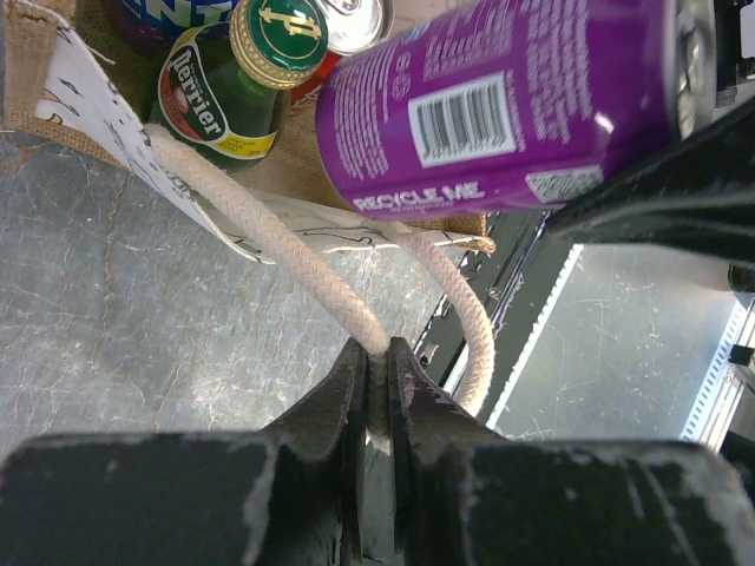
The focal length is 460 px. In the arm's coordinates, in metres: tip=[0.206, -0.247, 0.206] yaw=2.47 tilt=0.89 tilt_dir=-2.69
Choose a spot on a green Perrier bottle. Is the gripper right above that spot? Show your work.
Green Perrier bottle: at (224, 87)
Spot straight below the gripper: (247, 284)
Error right in the image: about -0.036 m
Error up in the image: about 0.087 m
Image right, in the arm's axes = (cos(yaw), sin(yaw)) = (cos(2.47), sin(2.47)) = (-0.783, 0.622)
Image up, in the arm's axes = (-sin(yaw), cos(yaw)) = (-0.622, -0.783)
Move = error right * image right + error up * image up = -0.036 * (-0.783, 0.622) + 0.087 * (-0.622, -0.783) = (-0.026, -0.091) m
Goal = tip + move = (0.206, -0.247) + (-0.026, -0.091) = (0.180, -0.338) m
Length of the move = sqrt((-0.026)^2 + (-0.091)^2) = 0.095 m
Lined up (within 0.02 m)? 0.095 >= 0.02, so no
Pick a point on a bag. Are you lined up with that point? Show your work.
Bag: at (77, 83)
Spot straight below the gripper: (247, 284)
Error right in the image: about -0.082 m
Error up in the image: about 0.084 m
Image right, in the arm's axes = (cos(yaw), sin(yaw)) = (cos(2.47), sin(2.47)) = (-0.783, 0.622)
Image up, in the arm's axes = (-sin(yaw), cos(yaw)) = (-0.622, -0.783)
Move = error right * image right + error up * image up = -0.082 * (-0.783, 0.622) + 0.084 * (-0.622, -0.783) = (0.012, -0.117) m
Goal = tip + move = (0.206, -0.247) + (0.012, -0.117) = (0.218, -0.364) m
Length of the move = sqrt(0.012^2 + (-0.117)^2) = 0.118 m
Lined up (within 0.02 m)? 0.118 >= 0.02, so no
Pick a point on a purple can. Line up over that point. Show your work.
Purple can: at (507, 105)
Spot straight below the gripper: (247, 284)
Error right in the image: about 0.014 m
Error up in the image: about 0.066 m
Image right, in the arm's axes = (cos(yaw), sin(yaw)) = (cos(2.47), sin(2.47)) = (-0.783, 0.622)
Image up, in the arm's axes = (-sin(yaw), cos(yaw)) = (-0.622, -0.783)
Move = error right * image right + error up * image up = 0.014 * (-0.783, 0.622) + 0.066 * (-0.622, -0.783) = (-0.052, -0.043) m
Goal = tip + move = (0.206, -0.247) + (-0.052, -0.043) = (0.154, -0.290) m
Length of the move = sqrt((-0.052)^2 + (-0.043)^2) = 0.067 m
Lined up already (within 0.02 m)? 0.067 >= 0.02, so no
